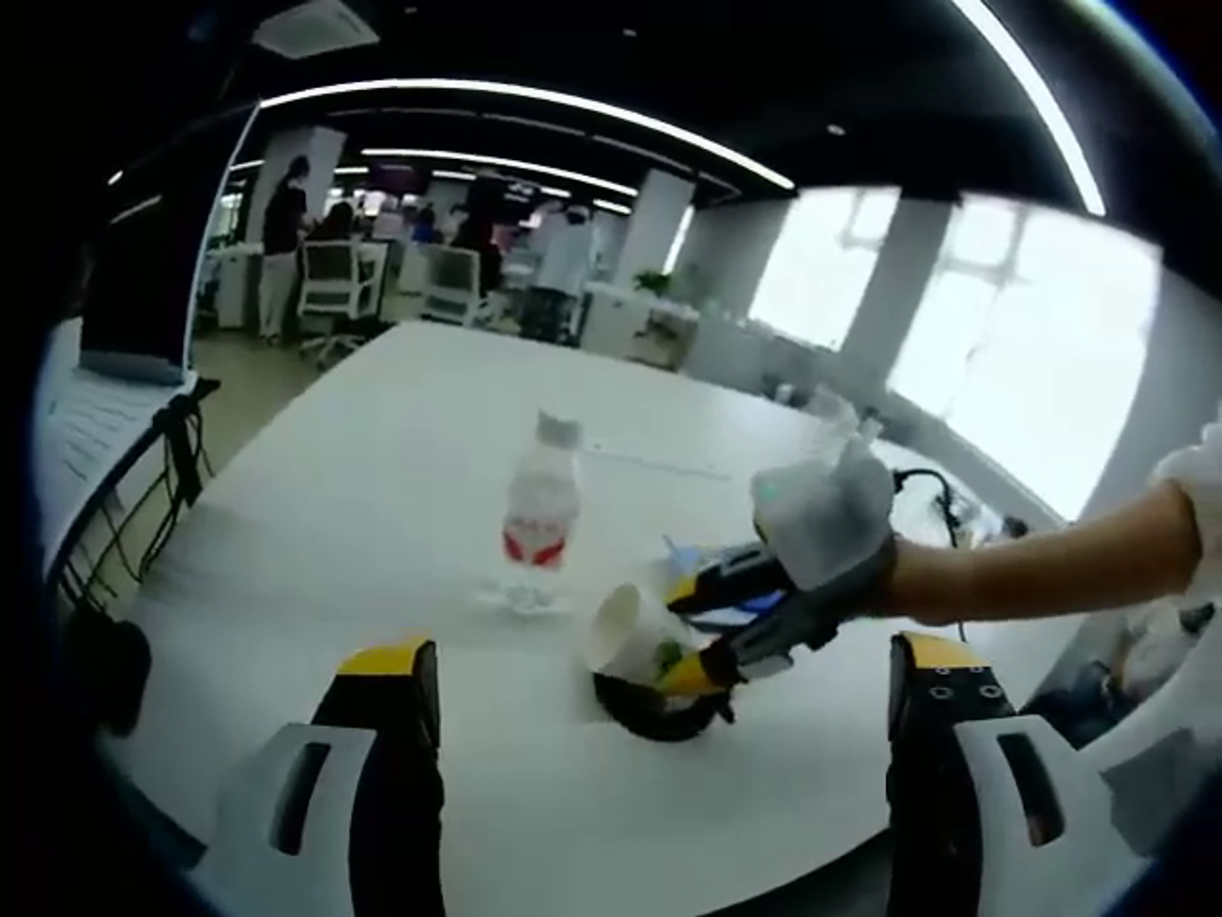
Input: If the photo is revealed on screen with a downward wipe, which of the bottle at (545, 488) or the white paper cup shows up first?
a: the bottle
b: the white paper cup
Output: a
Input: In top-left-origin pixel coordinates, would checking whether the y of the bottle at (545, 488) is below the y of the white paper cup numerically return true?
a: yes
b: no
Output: a
